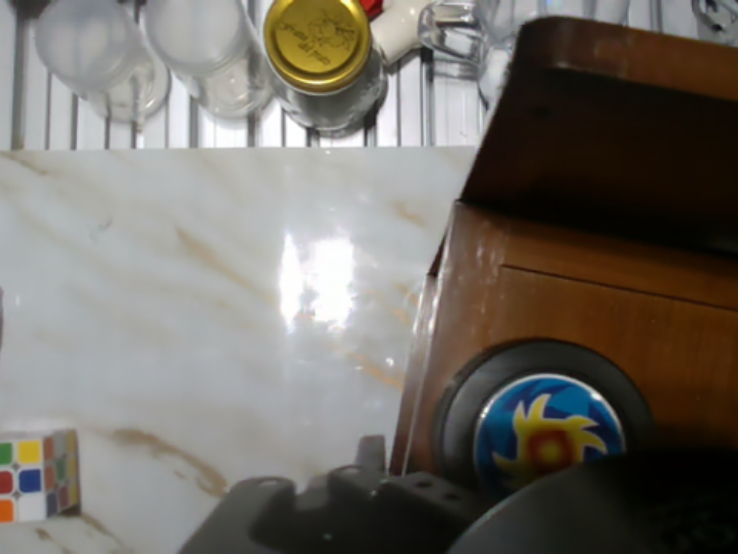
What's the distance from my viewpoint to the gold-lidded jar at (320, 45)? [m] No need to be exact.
I'd say 0.46 m.
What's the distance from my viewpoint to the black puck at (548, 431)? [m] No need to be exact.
I'd say 0.22 m.
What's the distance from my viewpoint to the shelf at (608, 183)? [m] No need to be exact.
I'd say 0.20 m.
